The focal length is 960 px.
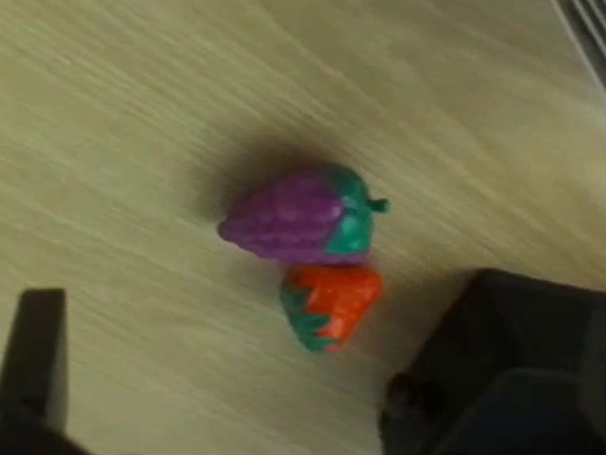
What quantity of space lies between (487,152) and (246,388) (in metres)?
0.205

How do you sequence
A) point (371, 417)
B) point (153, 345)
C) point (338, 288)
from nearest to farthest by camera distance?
point (338, 288) → point (153, 345) → point (371, 417)

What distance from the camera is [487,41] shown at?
1.416ft

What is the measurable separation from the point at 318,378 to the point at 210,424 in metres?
0.078

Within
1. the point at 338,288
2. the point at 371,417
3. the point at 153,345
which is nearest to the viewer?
the point at 338,288

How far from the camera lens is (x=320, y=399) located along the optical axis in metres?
0.577

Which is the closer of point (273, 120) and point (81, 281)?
point (273, 120)

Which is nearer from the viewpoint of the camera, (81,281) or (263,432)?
(81,281)

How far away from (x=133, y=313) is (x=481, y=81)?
223 millimetres

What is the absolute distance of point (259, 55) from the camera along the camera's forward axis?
430 mm

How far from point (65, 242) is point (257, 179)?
0.358ft

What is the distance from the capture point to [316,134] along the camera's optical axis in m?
0.458

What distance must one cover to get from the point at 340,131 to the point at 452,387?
0.492 ft

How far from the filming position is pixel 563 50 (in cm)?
43.7

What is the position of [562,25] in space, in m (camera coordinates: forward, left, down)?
(0.430, -0.109, -0.086)

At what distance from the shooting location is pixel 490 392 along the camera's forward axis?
1.594 feet

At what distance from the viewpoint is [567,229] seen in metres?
0.501

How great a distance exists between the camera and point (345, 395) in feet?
1.889

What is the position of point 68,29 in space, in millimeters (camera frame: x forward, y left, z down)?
(417, 105, -89)

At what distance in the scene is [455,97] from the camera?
44.9 cm

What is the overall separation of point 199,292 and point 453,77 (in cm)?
17.8

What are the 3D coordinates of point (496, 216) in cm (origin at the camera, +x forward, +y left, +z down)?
(49.3, -9.4, -0.6)
